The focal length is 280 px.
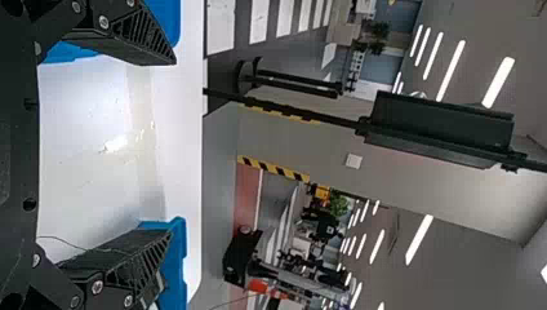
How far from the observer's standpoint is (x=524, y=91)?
9.578ft

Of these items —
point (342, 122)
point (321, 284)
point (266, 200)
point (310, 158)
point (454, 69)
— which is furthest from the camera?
point (454, 69)

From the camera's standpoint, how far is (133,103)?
0.438 metres

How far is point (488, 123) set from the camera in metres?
1.477

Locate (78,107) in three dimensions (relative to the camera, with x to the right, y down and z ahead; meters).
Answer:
(-0.252, -0.059, 0.356)

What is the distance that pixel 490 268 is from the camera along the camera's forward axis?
108.32 inches

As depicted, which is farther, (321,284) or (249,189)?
(249,189)

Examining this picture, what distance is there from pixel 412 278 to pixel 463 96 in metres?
3.068

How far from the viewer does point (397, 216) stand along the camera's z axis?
6130 mm

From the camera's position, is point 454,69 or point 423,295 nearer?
point 423,295

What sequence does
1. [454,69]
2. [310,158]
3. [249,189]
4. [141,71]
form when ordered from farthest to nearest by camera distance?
[454,69]
[249,189]
[310,158]
[141,71]

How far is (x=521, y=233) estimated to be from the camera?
226.8cm

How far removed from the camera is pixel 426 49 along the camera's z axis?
7665mm

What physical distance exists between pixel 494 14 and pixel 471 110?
156.59 inches

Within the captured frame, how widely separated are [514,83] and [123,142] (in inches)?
161.87

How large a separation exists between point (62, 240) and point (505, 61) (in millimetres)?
4586

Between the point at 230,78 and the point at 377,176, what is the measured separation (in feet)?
5.113

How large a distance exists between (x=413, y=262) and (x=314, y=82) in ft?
12.130

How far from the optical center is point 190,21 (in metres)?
0.514

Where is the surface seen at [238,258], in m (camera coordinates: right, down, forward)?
(-0.419, 1.230, 3.260)

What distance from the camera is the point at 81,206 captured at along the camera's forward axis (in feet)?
1.314

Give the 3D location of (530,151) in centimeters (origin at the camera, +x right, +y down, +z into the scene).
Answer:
(218.2, -1.8, 234.8)
